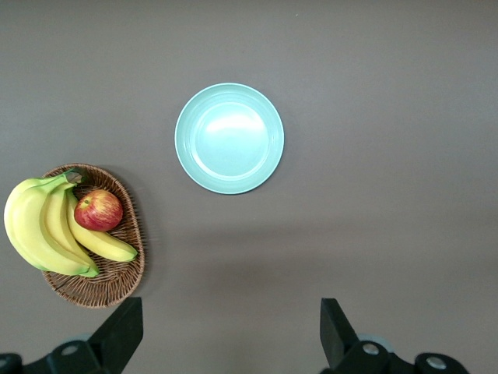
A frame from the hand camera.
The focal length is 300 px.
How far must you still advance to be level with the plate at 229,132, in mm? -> 411 mm.
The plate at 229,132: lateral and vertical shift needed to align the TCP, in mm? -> 32 mm to the left, 134 mm up.
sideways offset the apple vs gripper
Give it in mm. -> 250 mm to the left.
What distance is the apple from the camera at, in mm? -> 512 mm.
